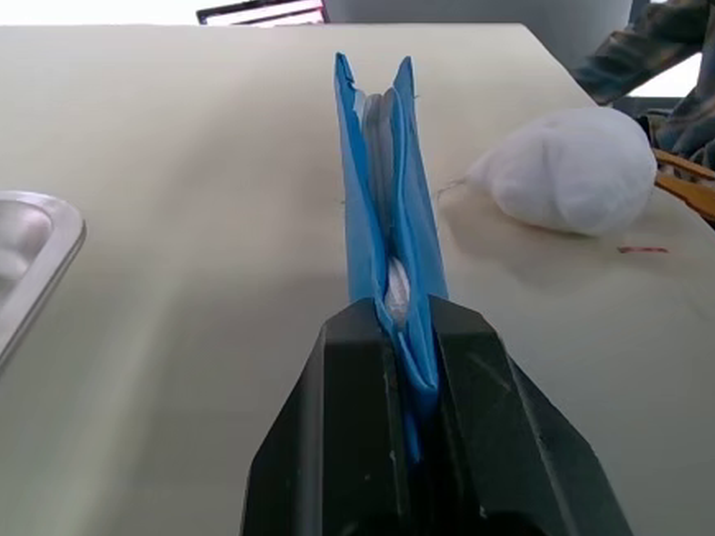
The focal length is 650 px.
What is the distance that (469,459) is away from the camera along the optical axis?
0.204 ft

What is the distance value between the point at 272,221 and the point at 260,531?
0.814 feet

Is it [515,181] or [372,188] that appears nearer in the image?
[372,188]

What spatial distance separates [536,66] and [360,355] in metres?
0.510

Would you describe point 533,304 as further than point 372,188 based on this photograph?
Yes

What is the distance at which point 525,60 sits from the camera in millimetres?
551

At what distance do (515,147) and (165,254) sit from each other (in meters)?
0.157

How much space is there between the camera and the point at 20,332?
0.684ft

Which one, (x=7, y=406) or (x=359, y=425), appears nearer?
(x=359, y=425)

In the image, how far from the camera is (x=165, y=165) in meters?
0.363

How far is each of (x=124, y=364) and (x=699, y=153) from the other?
897 millimetres

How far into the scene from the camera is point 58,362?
0.714 feet

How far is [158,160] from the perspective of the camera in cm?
37.1

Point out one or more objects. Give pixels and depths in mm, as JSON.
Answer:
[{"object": "blue sheets", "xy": [382, 171], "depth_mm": 114}]

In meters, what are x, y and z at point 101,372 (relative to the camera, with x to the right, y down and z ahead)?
(-0.086, 0.035, 0.214)

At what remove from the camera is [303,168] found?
0.353 meters

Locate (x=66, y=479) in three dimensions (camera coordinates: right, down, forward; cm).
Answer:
(-8.0, 5.8, 17.6)

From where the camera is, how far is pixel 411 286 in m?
0.087
